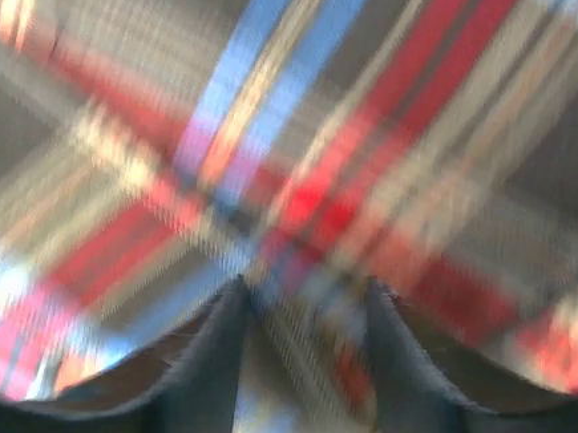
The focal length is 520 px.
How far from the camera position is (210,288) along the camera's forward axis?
145mm

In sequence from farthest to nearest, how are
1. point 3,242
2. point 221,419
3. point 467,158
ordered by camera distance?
1. point 3,242
2. point 467,158
3. point 221,419

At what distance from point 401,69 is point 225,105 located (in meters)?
0.043

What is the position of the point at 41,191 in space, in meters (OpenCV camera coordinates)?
(-0.065, -0.006, 0.138)

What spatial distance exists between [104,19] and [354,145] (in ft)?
0.213

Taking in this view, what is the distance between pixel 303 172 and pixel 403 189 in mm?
26

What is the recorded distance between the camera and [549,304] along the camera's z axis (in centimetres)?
14.4

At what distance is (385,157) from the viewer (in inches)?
5.05

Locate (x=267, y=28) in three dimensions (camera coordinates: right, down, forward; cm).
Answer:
(-0.5, -4.2, 11.8)

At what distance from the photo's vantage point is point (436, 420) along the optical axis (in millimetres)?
64

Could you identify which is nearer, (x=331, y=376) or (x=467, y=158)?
(x=467, y=158)

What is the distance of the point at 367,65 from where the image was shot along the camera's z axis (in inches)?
4.69

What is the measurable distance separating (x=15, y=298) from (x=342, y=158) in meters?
0.104

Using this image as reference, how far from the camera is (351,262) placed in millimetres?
142

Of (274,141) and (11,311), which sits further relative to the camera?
(11,311)

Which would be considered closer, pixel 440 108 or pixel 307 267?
pixel 440 108

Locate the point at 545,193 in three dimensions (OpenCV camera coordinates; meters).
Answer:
(0.065, -0.006, 0.129)

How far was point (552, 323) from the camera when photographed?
148mm

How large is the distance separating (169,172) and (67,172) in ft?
0.086

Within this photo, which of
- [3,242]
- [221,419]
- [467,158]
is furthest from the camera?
[3,242]

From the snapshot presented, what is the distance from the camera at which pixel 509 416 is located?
4.1cm

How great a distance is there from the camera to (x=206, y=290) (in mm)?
146

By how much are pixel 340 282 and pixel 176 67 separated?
71 millimetres
